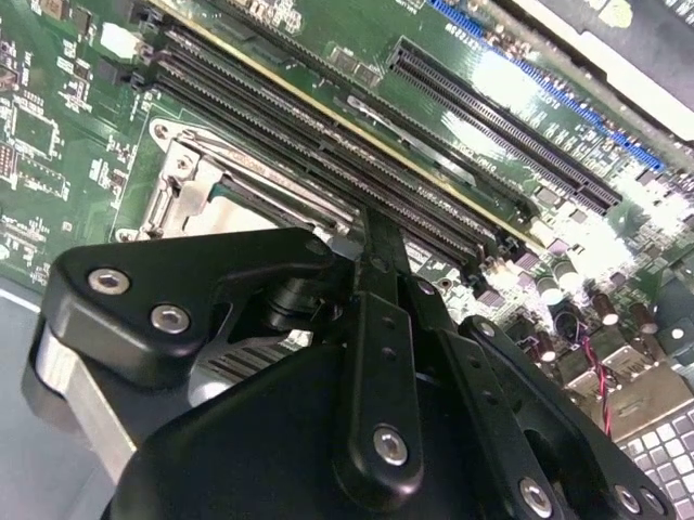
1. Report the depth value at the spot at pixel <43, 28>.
0.146 meters, roughly.
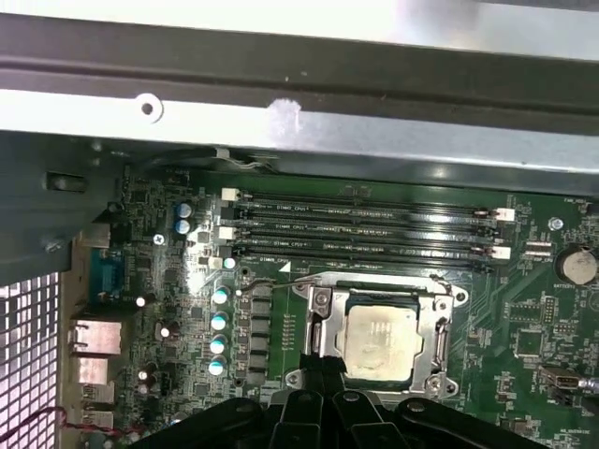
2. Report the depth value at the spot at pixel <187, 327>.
0.219 meters, roughly.
